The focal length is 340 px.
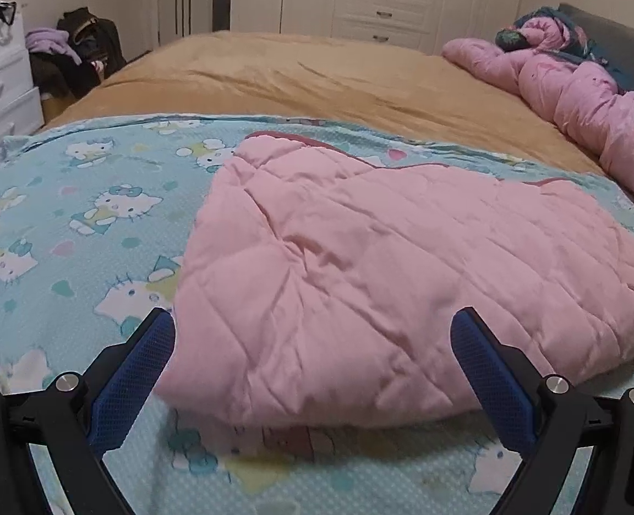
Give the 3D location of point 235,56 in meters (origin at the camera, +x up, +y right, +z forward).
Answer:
(0.685, -0.282, 0.992)

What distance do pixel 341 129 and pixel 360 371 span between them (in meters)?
0.50

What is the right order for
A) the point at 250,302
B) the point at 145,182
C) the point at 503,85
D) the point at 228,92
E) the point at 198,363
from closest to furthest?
the point at 198,363, the point at 250,302, the point at 145,182, the point at 228,92, the point at 503,85

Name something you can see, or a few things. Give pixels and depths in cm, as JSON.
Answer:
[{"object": "bed", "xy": [322, 84], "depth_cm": 81.3}, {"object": "blue cartoon-cat sheet", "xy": [36, 244], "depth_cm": 30.5}, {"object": "crumpled pink quilt", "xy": [581, 100], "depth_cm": 73.7}]

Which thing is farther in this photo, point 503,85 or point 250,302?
point 503,85

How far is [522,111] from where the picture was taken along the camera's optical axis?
0.98 metres

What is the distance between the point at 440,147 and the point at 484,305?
468 mm

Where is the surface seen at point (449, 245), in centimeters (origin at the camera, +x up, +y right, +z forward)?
(0.8, 10.1, 24.5)

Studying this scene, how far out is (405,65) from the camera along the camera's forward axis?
1182mm

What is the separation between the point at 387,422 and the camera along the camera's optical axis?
20.3 centimetres

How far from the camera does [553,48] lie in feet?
3.36

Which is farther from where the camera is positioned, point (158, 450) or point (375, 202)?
point (375, 202)

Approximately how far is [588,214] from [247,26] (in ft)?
8.46

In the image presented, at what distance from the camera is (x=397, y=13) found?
2034 millimetres

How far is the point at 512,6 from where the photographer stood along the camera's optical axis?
1874 millimetres

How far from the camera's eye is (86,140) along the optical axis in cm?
48.0

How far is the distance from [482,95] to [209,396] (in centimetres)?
128.2

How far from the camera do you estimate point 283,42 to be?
1.26 meters
